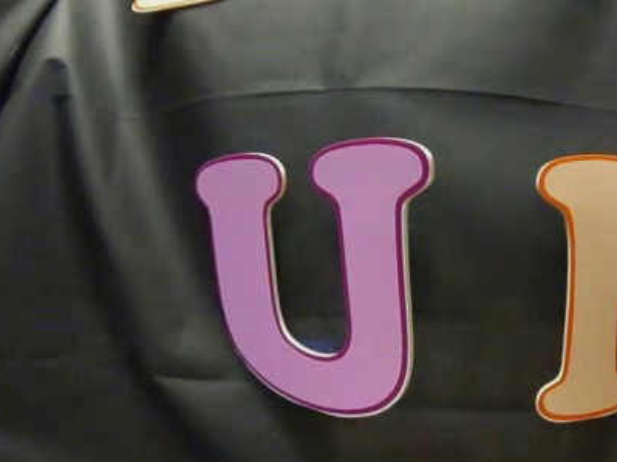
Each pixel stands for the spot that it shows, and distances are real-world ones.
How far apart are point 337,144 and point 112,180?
8.59 inches

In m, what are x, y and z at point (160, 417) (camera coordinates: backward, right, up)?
(-0.395, -0.141, -0.173)

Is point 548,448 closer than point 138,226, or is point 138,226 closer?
point 548,448

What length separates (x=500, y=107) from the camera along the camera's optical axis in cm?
34.2

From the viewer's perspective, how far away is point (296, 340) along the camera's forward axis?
365mm

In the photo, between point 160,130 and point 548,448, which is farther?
point 160,130

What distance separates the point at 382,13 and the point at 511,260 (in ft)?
0.839

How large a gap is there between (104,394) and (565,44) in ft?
1.687

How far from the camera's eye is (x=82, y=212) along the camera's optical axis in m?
0.438

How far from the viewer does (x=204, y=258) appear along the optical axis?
39.8cm

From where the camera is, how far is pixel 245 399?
37.8 centimetres

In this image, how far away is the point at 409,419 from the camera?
330 millimetres

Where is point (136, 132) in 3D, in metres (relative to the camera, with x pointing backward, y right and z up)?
(-0.438, -0.165, 0.106)

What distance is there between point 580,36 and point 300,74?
228 millimetres

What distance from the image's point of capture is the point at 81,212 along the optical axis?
439 millimetres

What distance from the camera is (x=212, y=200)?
0.395 meters

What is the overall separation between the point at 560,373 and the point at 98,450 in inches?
16.66

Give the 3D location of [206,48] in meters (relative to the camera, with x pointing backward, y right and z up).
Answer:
(-0.425, -0.105, 0.188)

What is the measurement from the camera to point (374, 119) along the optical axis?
37.0cm

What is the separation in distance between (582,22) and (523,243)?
0.721ft
